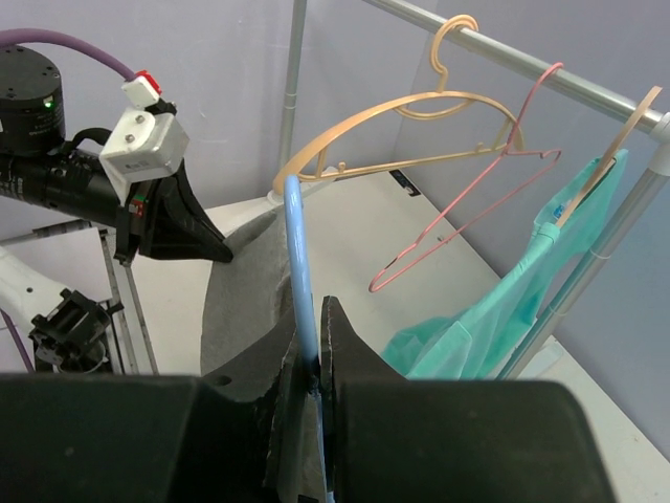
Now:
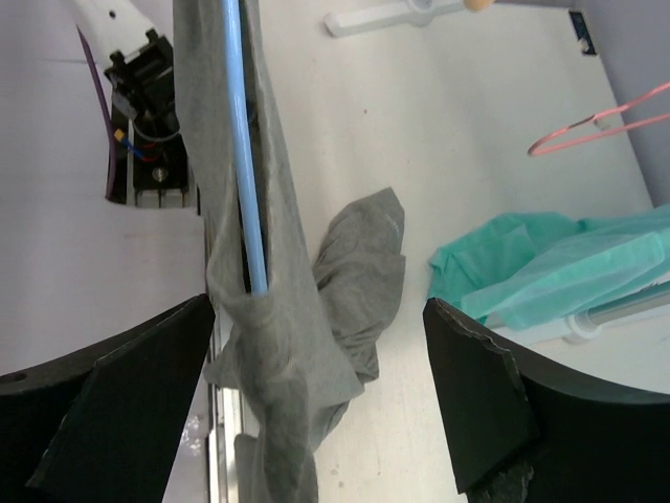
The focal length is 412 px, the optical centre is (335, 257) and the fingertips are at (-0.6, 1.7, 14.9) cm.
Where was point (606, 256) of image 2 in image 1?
[438, 348]
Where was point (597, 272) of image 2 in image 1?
[439, 360]
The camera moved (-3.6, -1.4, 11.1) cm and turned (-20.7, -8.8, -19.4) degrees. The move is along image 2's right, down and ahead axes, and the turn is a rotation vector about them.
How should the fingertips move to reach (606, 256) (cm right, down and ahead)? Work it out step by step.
In image 1: (438, 348)
Lens distortion: small
With the camera's turn undone = (438, 348) rotated by (20.7, 8.8, 19.4) degrees = (492, 241)
Disparity in x = 492 - 606 = -114 px
Pixels from centre = 492 - 335 = 157 px
Depth = (focal length * move right - pixels from centre * move ahead) / disparity = (412 * (-3.6) - 157 * 11.1) / (-114) = (-1483.2 - 1742.7) / (-114) = -3225.9 / (-114) = 28.3 cm
Right of the camera: about 19.0 cm
Down from the camera: about -0.1 cm
From the fingertips = (right, down, depth) - fingertips = (19.0, -0.1, 28.3) - (-0.6, 1.7, 14.9) = (19.6, -1.8, 13.4) cm
Would closing now pinch that exact spot? no
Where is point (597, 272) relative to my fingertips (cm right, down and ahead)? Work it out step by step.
In image 1: (439, 360)
Lens distortion: small
With the camera's turn undone = (439, 360) rotated by (20.7, 8.8, 19.4) degrees = (487, 252)
Disparity in x = 487 - 597 = -110 px
Pixels from centre = 487 - 335 = 152 px
Depth = (focal length * move right - pixels from centre * move ahead) / disparity = (412 * (-3.6) - 152 * 11.1) / (-110) = (-1483.2 - 1687.2) / (-110) = -3170.4 / (-110) = 28.8 cm
Right of the camera: about 18.6 cm
Down from the camera: about 1.1 cm
From the fingertips = (right, down, depth) - fingertips = (18.6, 1.1, 28.8) - (-0.6, 1.7, 14.9) = (19.2, -0.6, 13.9) cm
Would closing now pinch that exact spot? no
